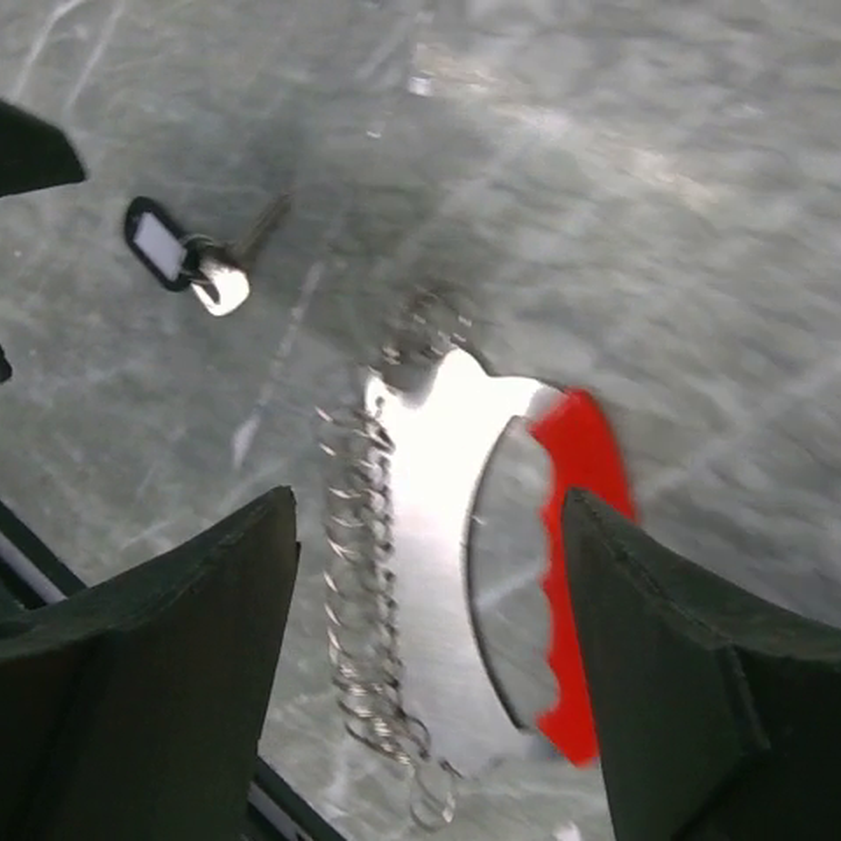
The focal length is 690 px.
If the red crescent at (x=582, y=447) were turned to face the small key at (x=190, y=261), would it be facing to the right or left in the photo?
left

If x were measured leftward from the right edge, which of the red crescent at (x=582, y=447) and the image centre would have the higher x, the centre or the object?
the centre

In photo terms, if a rope tied to the small key at (x=190, y=261) is pulled leftwards, does the small key at (x=190, y=261) move toward the centre or away from the centre?
away from the centre

